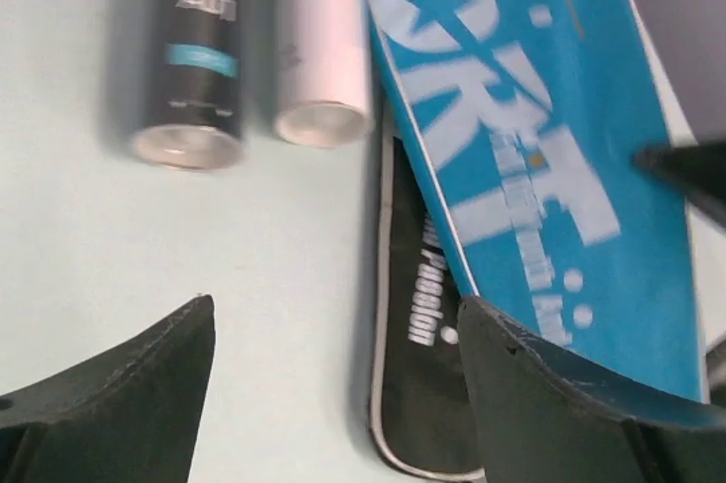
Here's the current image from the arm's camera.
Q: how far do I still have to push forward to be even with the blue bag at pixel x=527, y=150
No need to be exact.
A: 8 inches
